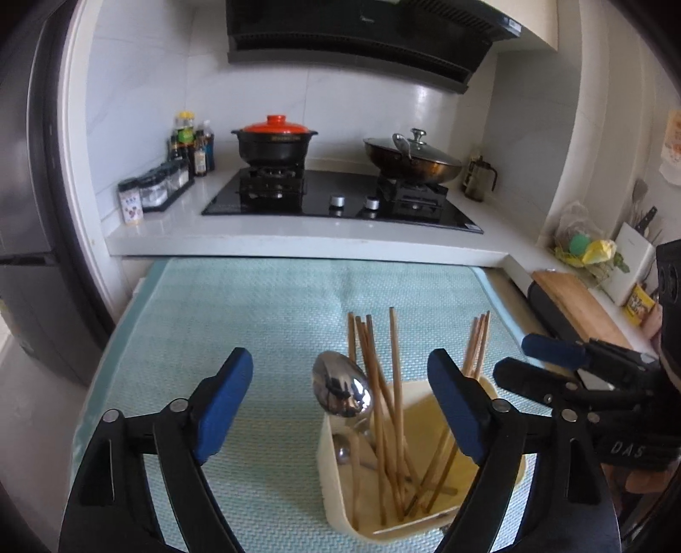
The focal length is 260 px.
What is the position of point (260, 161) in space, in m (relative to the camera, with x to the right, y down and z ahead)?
(-0.215, -0.333, 0.649)

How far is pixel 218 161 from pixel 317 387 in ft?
3.351

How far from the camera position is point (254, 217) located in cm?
56.5

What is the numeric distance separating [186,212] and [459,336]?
2.208ft

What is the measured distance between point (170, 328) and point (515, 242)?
89.4 cm

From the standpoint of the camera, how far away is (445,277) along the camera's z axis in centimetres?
55.9

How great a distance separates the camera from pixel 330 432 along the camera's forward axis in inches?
6.53

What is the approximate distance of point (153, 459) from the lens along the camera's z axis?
199 mm

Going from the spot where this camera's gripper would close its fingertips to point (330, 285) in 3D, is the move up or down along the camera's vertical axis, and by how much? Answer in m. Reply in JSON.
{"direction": "up", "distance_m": 0.028}

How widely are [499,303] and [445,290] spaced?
0.459ft

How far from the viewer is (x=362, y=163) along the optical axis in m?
0.992

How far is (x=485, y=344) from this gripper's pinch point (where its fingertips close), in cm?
16.7

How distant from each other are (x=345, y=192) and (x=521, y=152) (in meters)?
0.698

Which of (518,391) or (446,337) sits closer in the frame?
(518,391)

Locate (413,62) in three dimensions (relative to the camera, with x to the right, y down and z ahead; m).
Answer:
(0.265, -0.774, 0.656)

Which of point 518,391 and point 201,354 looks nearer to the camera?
point 518,391

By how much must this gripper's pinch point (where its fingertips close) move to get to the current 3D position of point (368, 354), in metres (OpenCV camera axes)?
(0.023, 0.020, 0.062)

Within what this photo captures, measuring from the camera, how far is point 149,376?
0.944ft

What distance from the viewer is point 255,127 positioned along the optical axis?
60.5 cm

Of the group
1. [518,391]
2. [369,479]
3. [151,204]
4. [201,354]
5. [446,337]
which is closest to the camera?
[518,391]

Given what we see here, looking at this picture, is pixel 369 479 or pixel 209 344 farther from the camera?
pixel 209 344

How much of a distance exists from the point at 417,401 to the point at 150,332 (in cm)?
40.5

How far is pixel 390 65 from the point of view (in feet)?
2.206

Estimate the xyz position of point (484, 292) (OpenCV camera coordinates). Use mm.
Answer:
(334, 23, 539)

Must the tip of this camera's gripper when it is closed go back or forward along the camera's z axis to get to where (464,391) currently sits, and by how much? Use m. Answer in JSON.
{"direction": "back", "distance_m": 0.046}

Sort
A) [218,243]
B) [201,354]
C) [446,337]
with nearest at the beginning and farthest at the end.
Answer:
1. [201,354]
2. [446,337]
3. [218,243]

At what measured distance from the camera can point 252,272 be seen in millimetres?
495
